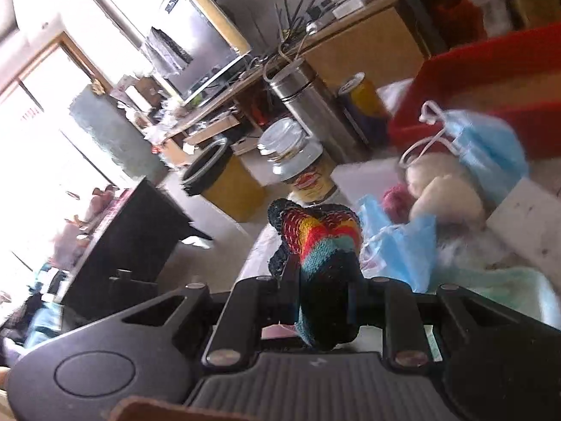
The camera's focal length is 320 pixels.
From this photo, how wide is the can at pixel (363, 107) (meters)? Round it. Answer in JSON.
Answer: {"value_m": 0.05}
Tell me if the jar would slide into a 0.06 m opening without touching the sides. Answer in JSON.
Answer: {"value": false}
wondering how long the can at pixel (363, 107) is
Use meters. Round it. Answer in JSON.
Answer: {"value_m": 0.11}
